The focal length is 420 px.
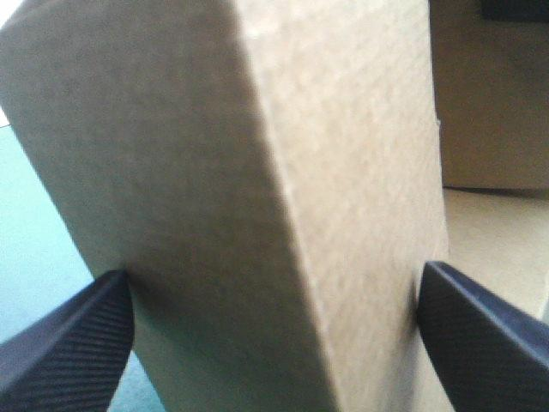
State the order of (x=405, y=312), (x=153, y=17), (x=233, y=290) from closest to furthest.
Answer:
(x=153, y=17) → (x=233, y=290) → (x=405, y=312)

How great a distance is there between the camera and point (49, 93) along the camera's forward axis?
99 millimetres

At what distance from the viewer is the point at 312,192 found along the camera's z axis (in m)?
0.069

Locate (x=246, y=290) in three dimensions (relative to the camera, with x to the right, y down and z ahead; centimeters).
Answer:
(-0.5, 2.0, 8.0)

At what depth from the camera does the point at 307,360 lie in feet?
0.255

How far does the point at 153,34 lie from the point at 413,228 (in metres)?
0.088

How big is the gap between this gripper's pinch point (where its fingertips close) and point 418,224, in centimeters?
4.6

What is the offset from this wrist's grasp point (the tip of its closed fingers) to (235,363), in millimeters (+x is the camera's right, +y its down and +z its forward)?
(-10, 10, -20)

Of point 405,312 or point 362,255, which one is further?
point 405,312

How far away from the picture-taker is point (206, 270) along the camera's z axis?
8.8 centimetres

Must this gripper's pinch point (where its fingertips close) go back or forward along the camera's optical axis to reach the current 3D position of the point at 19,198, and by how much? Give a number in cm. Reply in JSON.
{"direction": "forward", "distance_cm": 32.3}

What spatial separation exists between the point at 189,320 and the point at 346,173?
5.7cm

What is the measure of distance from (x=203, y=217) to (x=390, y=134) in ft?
0.168

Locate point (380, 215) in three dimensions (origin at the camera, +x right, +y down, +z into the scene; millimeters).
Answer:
(25, 7, 97)

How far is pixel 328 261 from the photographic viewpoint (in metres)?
0.074

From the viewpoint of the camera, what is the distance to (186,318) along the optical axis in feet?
0.349

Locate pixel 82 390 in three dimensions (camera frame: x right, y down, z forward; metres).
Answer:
(-0.040, 0.044, 0.092)

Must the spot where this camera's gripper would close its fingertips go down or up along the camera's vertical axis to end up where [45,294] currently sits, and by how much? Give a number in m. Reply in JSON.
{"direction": "down", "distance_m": 0.069}

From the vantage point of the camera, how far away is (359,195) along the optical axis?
3.39 inches

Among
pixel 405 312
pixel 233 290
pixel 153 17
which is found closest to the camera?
pixel 153 17

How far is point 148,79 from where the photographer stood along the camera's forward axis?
2.79 inches

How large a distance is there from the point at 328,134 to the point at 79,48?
5.0 cm

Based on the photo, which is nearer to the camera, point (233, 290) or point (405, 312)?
point (233, 290)

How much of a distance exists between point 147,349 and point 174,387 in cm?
1.5

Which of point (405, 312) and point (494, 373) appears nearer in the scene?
point (494, 373)

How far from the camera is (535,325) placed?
3.27 inches

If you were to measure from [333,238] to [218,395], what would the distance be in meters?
0.069
